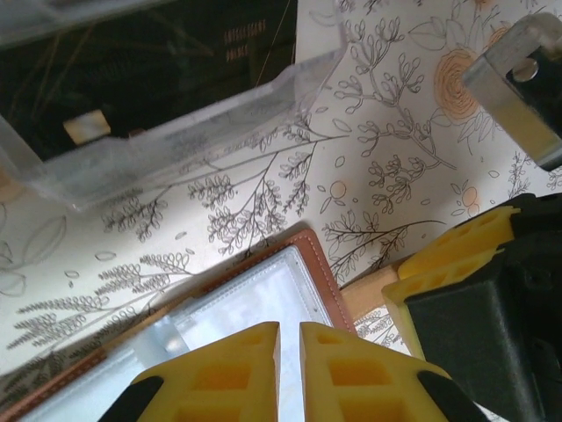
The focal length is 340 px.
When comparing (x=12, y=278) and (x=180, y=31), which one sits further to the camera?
(x=12, y=278)

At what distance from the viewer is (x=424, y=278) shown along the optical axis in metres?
0.141

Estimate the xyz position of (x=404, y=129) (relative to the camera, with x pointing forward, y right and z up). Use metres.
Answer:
(0.181, 0.064, 0.043)

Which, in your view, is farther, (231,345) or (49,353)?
(49,353)

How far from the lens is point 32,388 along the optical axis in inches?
5.07

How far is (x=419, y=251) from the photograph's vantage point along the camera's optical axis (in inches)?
7.02

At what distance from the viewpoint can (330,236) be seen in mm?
172

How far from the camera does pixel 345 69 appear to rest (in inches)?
6.42

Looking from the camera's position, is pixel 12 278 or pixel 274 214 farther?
pixel 274 214

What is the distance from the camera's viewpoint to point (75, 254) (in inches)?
5.07

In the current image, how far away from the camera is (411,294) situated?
13.4 cm

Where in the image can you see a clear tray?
[185,144]

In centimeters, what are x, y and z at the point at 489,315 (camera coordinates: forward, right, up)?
(10.7, 6.5, -3.3)

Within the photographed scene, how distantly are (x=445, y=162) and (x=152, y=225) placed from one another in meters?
0.161

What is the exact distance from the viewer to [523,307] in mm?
107

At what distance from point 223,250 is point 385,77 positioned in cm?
11.7

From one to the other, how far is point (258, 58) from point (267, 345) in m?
0.092

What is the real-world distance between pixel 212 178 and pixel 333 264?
0.245 ft
